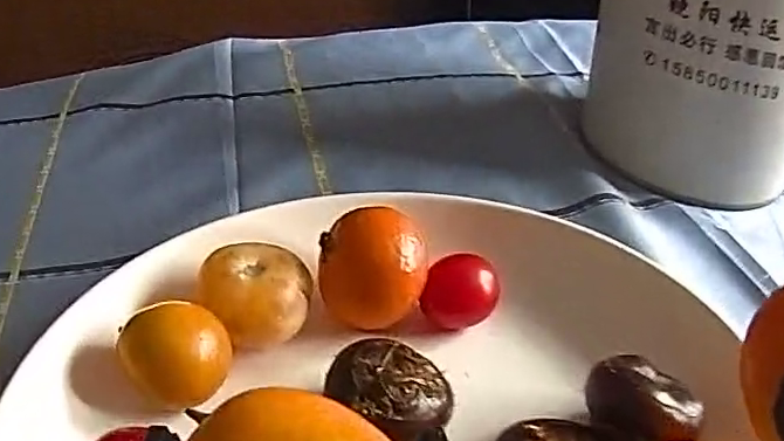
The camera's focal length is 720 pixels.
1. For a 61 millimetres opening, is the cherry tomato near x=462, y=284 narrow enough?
yes
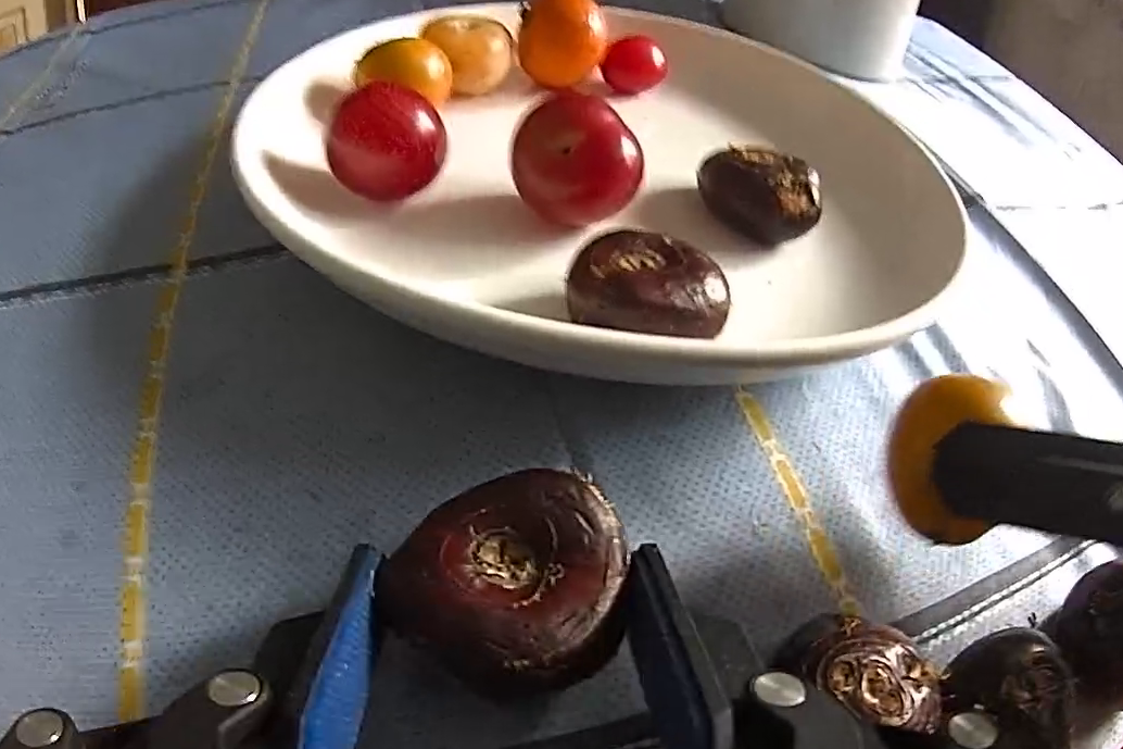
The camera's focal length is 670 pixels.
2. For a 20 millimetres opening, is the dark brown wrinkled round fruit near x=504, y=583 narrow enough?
no
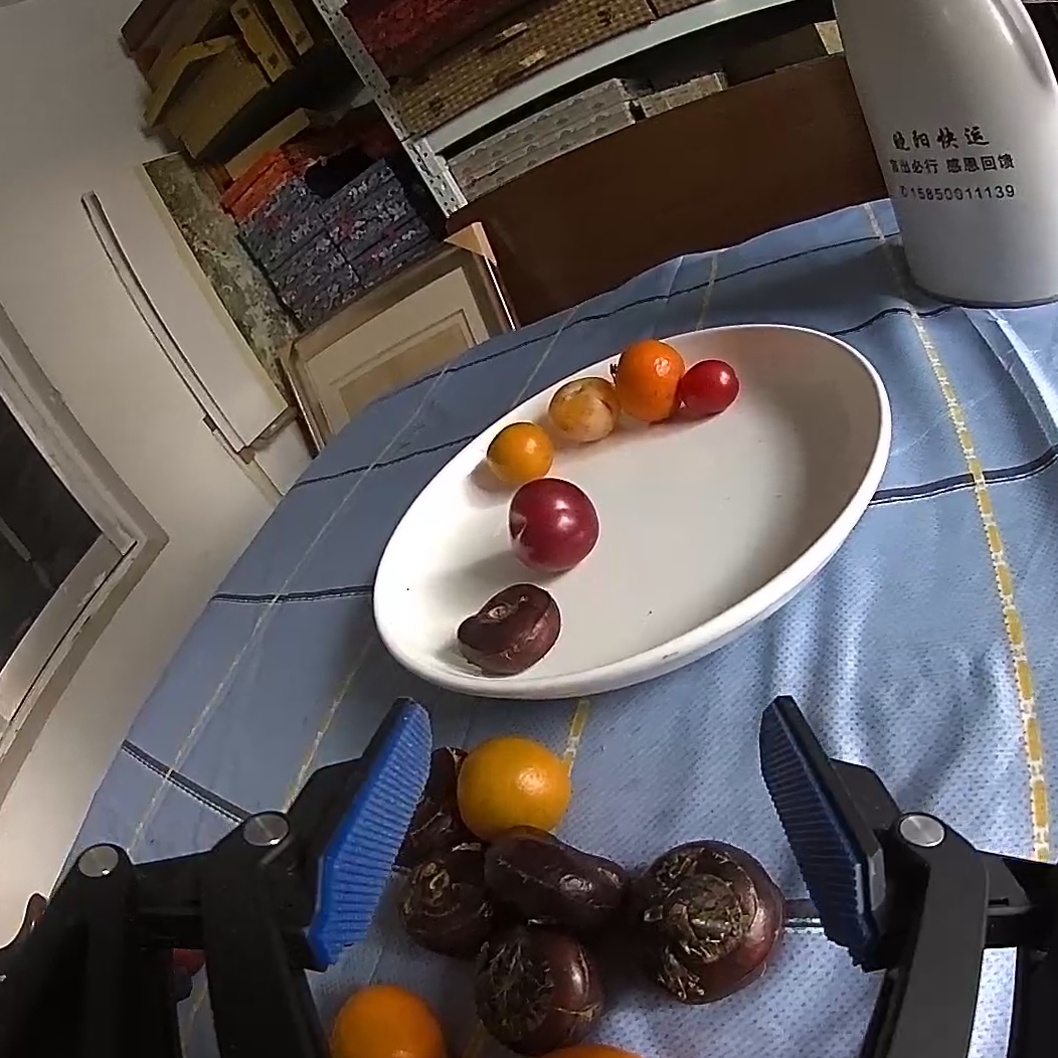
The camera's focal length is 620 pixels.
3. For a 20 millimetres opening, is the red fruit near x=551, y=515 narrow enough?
no
